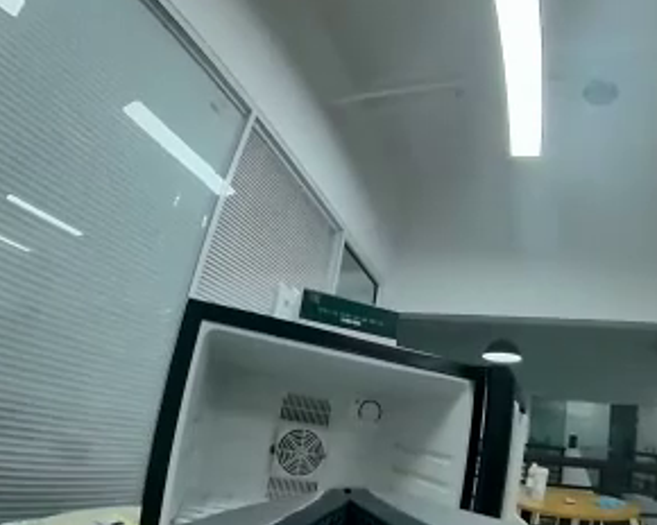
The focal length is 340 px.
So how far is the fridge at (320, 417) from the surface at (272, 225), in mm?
The distance is about 1325 millimetres.
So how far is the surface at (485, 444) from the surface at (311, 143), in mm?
The distance is about 2035 millimetres.
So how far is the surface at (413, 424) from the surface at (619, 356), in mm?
The distance is about 4127 millimetres.
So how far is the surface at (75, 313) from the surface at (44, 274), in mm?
The distance is about 147 millimetres.
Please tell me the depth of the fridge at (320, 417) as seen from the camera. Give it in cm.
About 56.6 centimetres from the camera.
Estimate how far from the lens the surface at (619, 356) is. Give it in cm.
Looks like 307.6 centimetres.
